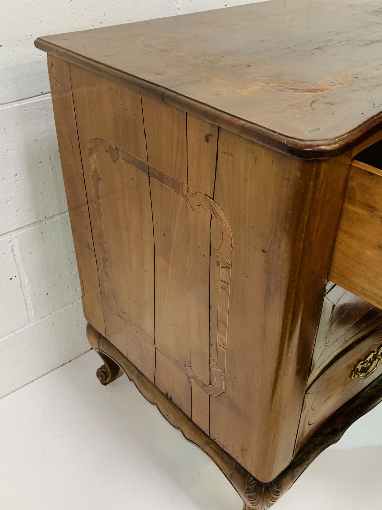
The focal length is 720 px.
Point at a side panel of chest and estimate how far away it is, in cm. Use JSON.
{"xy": [207, 263], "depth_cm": 113.5}
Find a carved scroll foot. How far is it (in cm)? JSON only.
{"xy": [108, 363], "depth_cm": 167.3}
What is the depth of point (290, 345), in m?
1.082
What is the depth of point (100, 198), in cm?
131.0
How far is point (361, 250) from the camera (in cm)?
100.1
